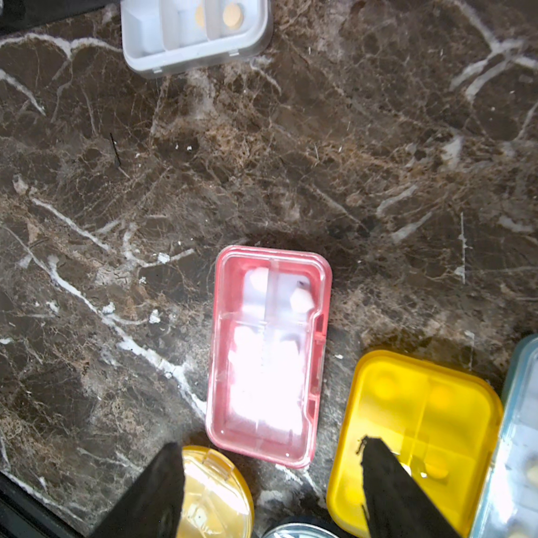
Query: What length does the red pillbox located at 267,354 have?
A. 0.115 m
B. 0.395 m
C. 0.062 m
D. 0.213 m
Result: A.
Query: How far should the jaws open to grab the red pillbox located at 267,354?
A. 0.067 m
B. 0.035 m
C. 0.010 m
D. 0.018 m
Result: A.
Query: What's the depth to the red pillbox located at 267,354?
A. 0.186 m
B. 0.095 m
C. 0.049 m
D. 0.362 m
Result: A.
